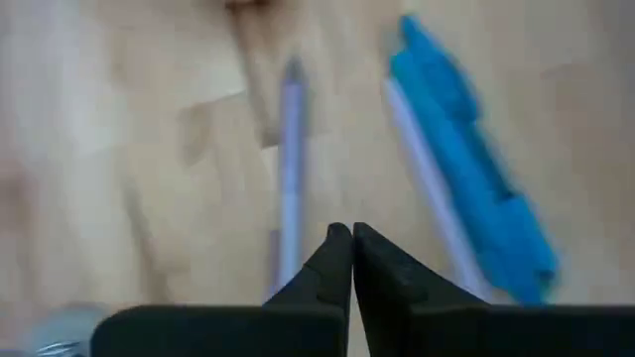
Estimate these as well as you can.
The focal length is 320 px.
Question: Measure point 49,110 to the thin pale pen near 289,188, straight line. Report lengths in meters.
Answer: About 0.132 m

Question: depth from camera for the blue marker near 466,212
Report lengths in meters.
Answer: About 0.143 m

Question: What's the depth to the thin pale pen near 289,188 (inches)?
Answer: About 6.2 in

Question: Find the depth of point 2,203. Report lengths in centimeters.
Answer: About 16.1 cm

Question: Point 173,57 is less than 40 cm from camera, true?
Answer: Yes

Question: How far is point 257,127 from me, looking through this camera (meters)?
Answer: About 0.160 m

